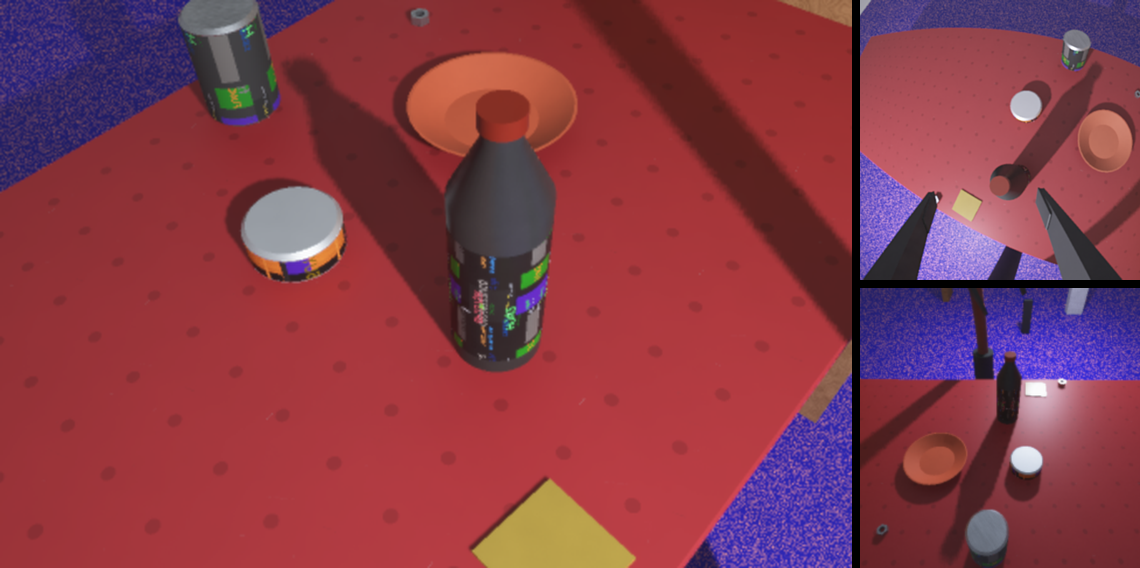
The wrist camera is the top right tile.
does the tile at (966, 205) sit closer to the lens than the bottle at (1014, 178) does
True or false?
False.
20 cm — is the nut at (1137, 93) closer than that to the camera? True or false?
False.
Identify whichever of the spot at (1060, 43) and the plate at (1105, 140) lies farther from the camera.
The spot at (1060, 43).
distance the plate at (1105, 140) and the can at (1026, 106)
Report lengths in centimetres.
24 cm.
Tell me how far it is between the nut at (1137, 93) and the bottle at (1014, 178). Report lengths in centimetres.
46 cm.
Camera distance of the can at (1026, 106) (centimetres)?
45 cm.
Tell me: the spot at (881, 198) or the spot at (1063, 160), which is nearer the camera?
The spot at (1063, 160).
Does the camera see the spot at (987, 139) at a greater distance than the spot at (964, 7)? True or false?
False.
